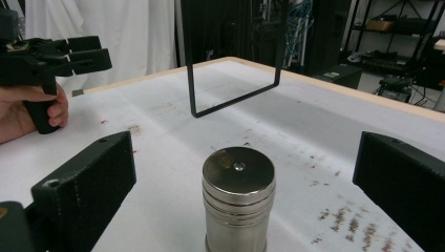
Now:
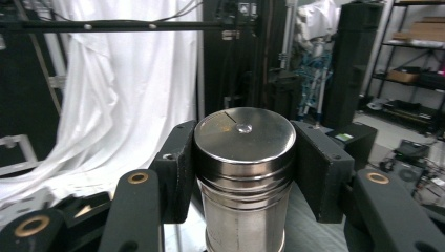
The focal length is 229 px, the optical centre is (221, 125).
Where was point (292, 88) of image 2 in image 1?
[275, 37]
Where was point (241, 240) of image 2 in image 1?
moved
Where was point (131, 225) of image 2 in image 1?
on the gripper
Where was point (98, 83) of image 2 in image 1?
[65, 28]
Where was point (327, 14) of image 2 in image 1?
out of view
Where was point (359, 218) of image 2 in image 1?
on the gripper
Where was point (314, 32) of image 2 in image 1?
out of view
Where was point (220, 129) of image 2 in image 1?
moved
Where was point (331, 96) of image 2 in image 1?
[313, 46]
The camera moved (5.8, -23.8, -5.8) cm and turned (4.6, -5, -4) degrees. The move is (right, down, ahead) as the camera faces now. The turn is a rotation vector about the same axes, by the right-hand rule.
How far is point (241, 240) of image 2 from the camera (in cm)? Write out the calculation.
Match in image 1: it moved, so can't triangulate
Depth by eye ≈ 8.4 cm
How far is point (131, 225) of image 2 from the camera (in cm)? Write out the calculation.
Match in image 1: it moves with the camera, so can't triangulate
Depth by eye ≈ 5.0 cm
